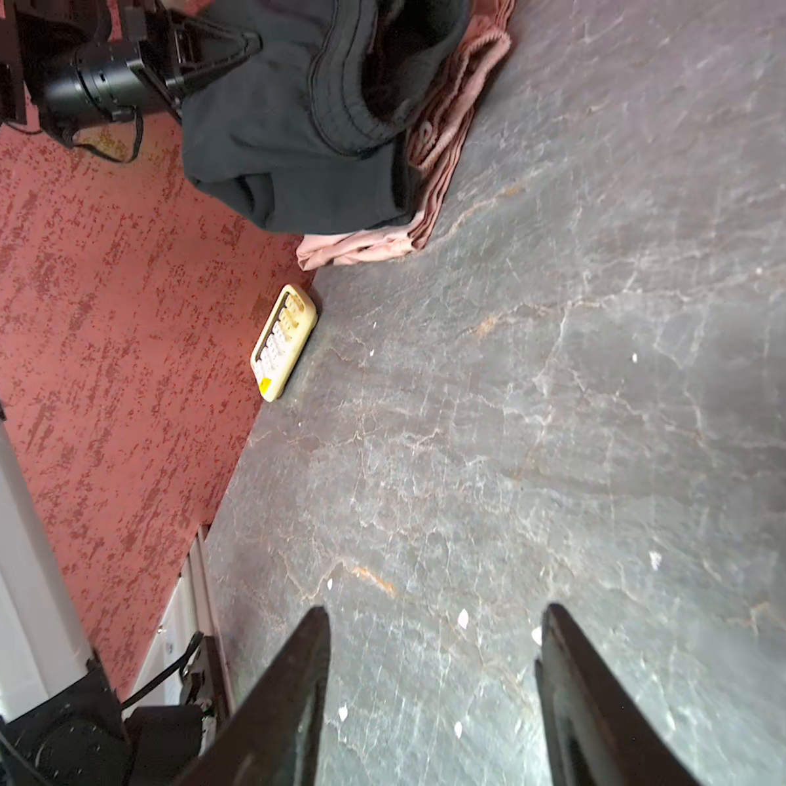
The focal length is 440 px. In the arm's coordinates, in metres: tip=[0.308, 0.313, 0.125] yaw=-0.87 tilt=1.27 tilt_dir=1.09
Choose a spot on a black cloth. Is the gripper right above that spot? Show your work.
Black cloth: at (293, 143)
Where the gripper would land: (669, 662)
Error right in the image: about -0.135 m
Error up in the image: about 0.350 m
Image right, in the arm's axes = (cos(yaw), sin(yaw)) = (cos(-0.87), sin(-0.87)) = (0.645, -0.764)
Image up, in the arm's axes = (-sin(yaw), cos(yaw)) = (0.764, 0.645)
Move = error right * image right + error up * image up = -0.135 * (0.645, -0.764) + 0.350 * (0.764, 0.645) = (0.180, 0.329) m
New position = tip + move = (0.308, 0.313) + (0.180, 0.329) = (0.488, 0.642) m
Distance to move = sqrt(0.180^2 + 0.329^2) = 0.375 m
Lined up (within 0.02 m)? 0.375 >= 0.02, so no
